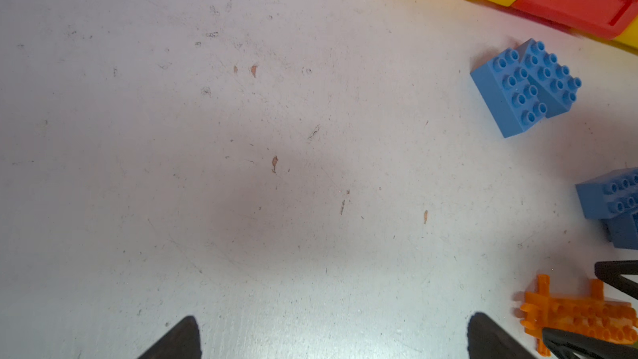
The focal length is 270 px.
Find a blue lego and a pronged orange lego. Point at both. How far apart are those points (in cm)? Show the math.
Blue lego: at (551, 77), depth ~ 23.9 cm
Pronged orange lego: at (599, 318), depth ~ 22.1 cm
Difference in the image plane ~ 19.5 cm
Depth difference = 23.9 - 22.1 = 1.8 cm
Total distance = sqrt(difference in the image plane**2 + depth difference**2) = sqrt(19.5**2 + 1.8**2) = 19.6 cm
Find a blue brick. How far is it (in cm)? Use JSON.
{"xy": [615, 192], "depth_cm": 23.9}
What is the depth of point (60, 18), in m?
0.163
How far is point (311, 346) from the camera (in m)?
0.178
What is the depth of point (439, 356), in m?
0.200
